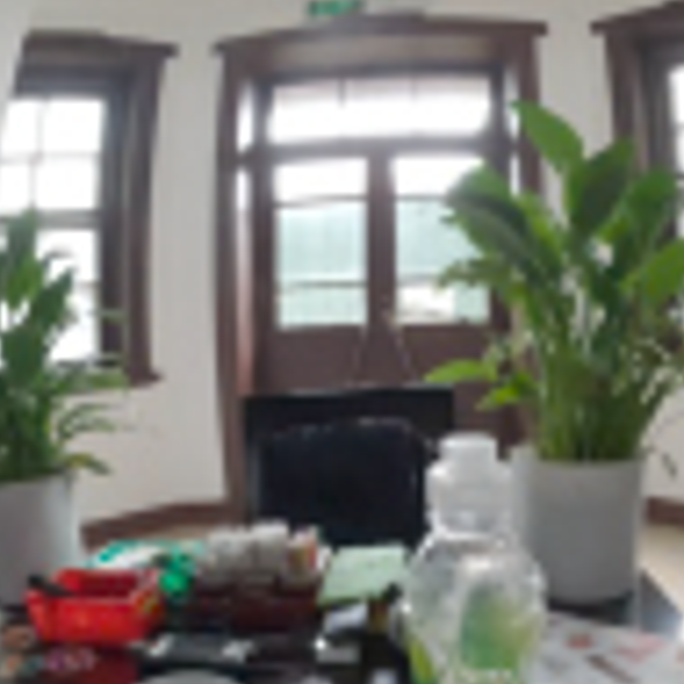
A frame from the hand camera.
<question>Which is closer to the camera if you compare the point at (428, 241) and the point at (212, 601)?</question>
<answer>the point at (212, 601)</answer>
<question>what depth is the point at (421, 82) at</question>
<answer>approx. 12.3 ft</answer>
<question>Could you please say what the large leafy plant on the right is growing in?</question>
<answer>It is in a pale, whitish pot.</answer>
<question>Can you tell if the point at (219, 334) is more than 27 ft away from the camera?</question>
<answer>no</answer>
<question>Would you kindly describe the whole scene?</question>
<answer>This is a blurry indoor view across a dark table covered with assorted items, including a red basket-like container and a clear rounded vessel. Green leafy plants in pale pots stand to the left and right, and a dark chair-like shape is behind the table. In the background, pale walls surround brown-framed windows and a double door with bright glass panes.</answer>
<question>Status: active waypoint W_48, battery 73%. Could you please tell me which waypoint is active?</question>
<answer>Waypoint W_48.</answer>
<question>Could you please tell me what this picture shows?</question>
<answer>It shows a cluttered dark table with a clear container and leafy plants in pale pots, in a room with brown-framed windows and a glazed double door.</answer>
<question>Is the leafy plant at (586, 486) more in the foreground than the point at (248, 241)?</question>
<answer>yes</answer>
